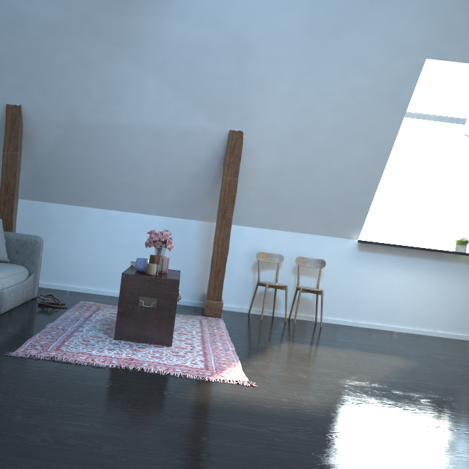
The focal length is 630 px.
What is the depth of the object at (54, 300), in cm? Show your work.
Opposite edges: (41, 302), (64, 303)
Physical size ≈ 21.5 cm
Size in the image = √((64 − 41)² + (303 − 302)²) = 23 px
Depth = focal length × physical size / size in the image = 630 × 21.5 / 23 = 588.9 cm
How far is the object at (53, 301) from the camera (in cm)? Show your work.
Opposite edges: (37, 302), (65, 304)
Physical size ≈ 26.2 cm
Size in the image = √((65 − 37)² + (304 − 302)²) = 28 px
Depth = focal length × physical size / size in the image = 630 × 26.2 / 28 = 589.5 cm
